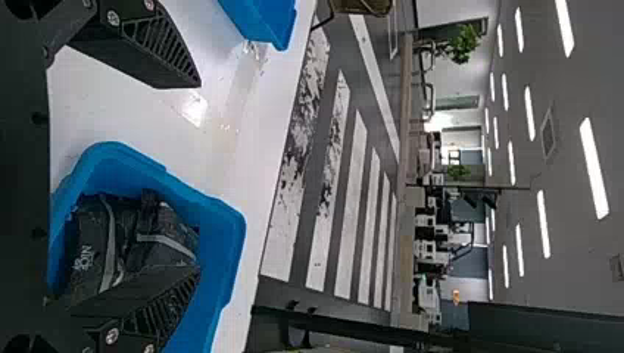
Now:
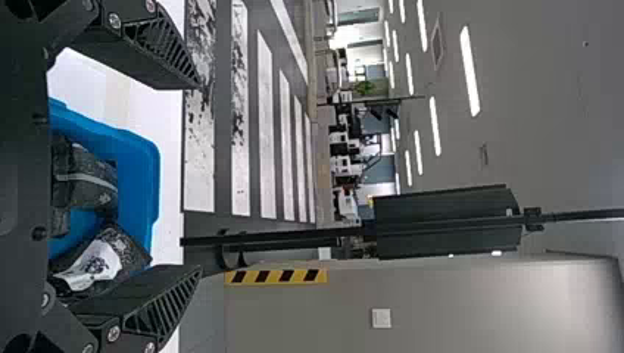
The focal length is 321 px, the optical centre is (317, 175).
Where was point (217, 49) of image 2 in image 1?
[317, 124]
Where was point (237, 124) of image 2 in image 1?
[325, 195]
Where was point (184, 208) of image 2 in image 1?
[261, 272]
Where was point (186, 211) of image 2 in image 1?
[262, 275]
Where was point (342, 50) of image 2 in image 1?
[437, 133]
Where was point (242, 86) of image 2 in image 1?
[335, 159]
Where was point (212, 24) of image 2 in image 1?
[317, 102]
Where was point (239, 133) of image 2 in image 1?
[325, 204]
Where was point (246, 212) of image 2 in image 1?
[319, 287]
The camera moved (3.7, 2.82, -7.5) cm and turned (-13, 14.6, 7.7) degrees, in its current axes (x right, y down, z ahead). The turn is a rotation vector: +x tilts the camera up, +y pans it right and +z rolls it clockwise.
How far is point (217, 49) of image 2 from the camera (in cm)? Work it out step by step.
In image 1: (317, 124)
Lens distortion: small
Without the rotation = (317, 124) rotated by (13, -14.6, -7.7) degrees = (217, 48)
Shift in y = 48 - 49 = -1 px, too small to triangulate
Estimated depth ~ 267.1 cm
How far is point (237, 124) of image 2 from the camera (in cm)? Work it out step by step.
In image 1: (325, 195)
Lens distortion: small
Without the rotation = (325, 195) rotated by (13, -14.6, -7.7) degrees = (239, 125)
Shift in x = 239 - 237 = 2 px, too small to triangulate
Estimated depth ~ 300.3 cm
